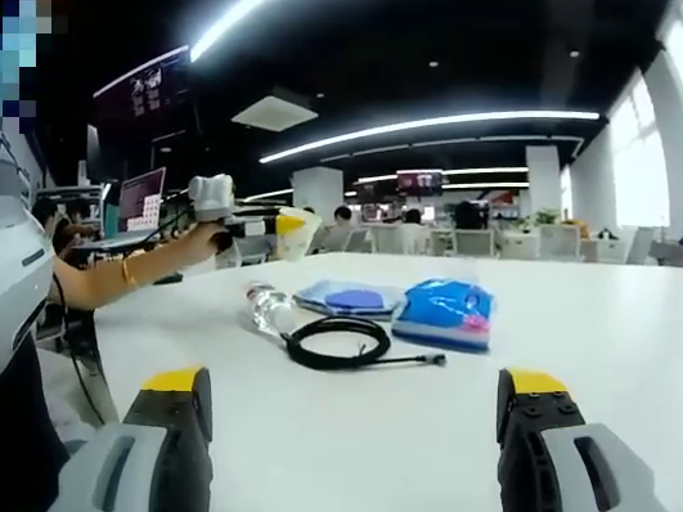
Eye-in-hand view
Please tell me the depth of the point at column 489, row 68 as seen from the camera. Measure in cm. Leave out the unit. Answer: 244.8
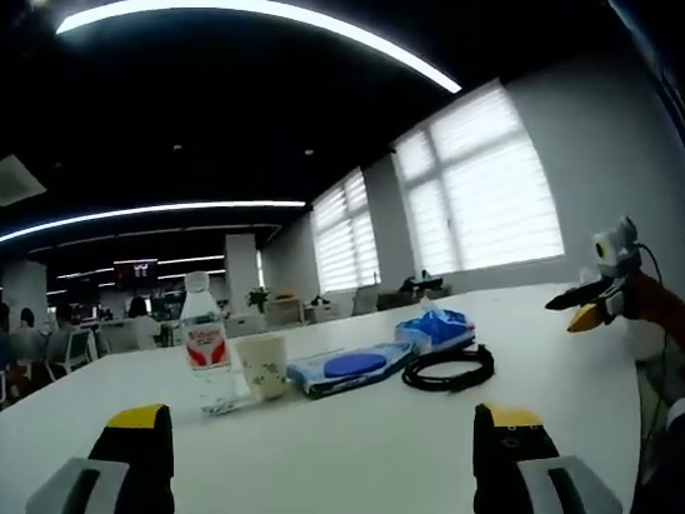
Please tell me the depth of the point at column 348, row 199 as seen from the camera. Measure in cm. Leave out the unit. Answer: 436.6
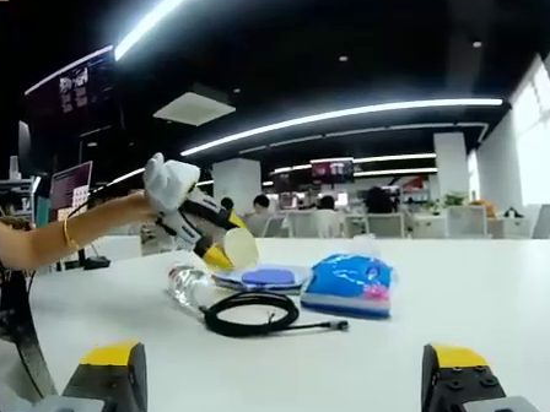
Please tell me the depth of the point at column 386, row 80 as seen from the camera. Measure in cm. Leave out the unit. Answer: 342.9
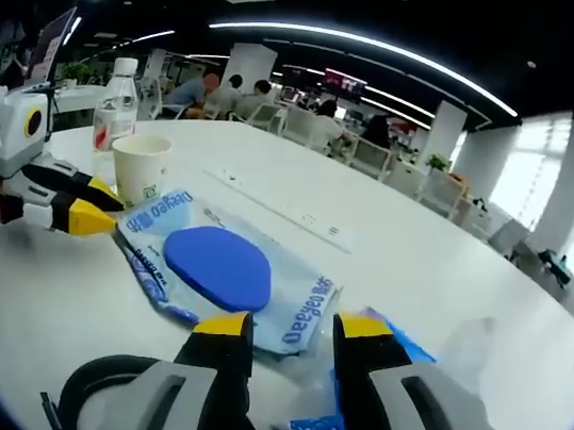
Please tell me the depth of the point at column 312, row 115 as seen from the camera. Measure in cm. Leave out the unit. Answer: 249.3
